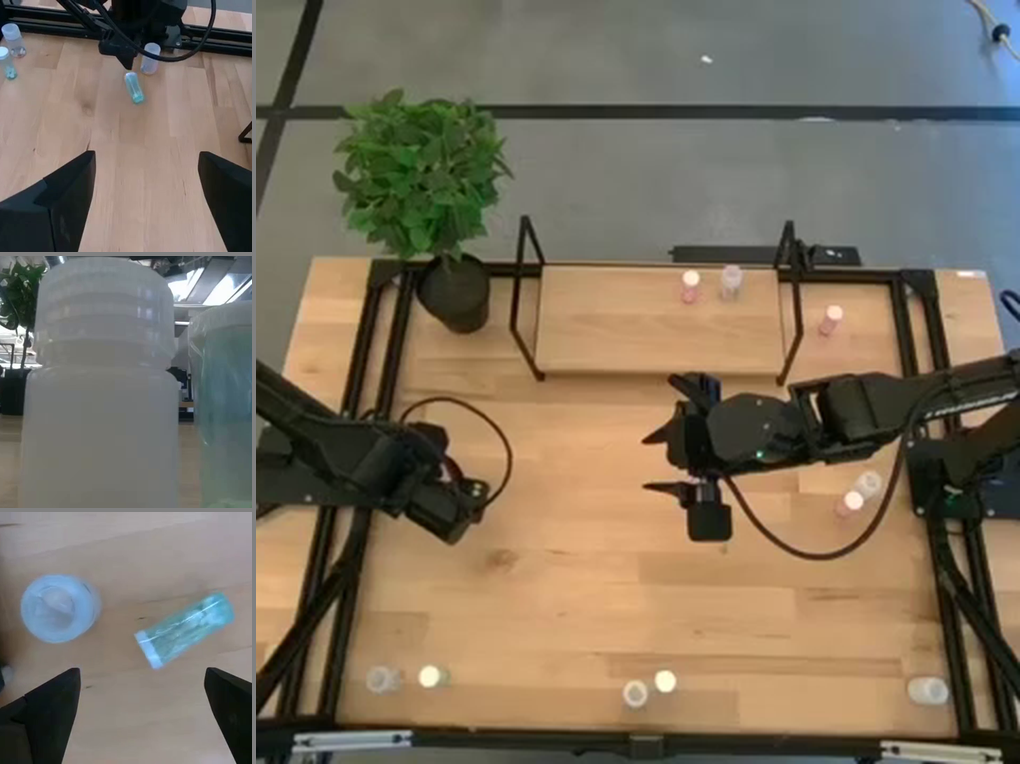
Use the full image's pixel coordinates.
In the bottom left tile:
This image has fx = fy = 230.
- Euclidean distance, fingertips → the upright whitish bottle at (59,609)?
a: 25 millimeters
b: 50 millimeters
c: 13 millimeters
- b: 50 millimeters
- Check: the green-tinted medicine bottle at (183,629) lies to the left of the end effector?
a: Yes
b: No
- b: No
- Estimate the vertical offset, in the end effector's frame, from the end-effector axis to the green-tinted medicine bottle at (183,629). Use millimeters. A rough figure will do.
- 12 millimeters up.
- What's the approach distance from the fingertips to the green-tinted medicine bottle at (183,629)?
a: 13 millimeters
b: 44 millimeters
c: 7 millimeters
d: 24 millimeters
- b: 44 millimeters
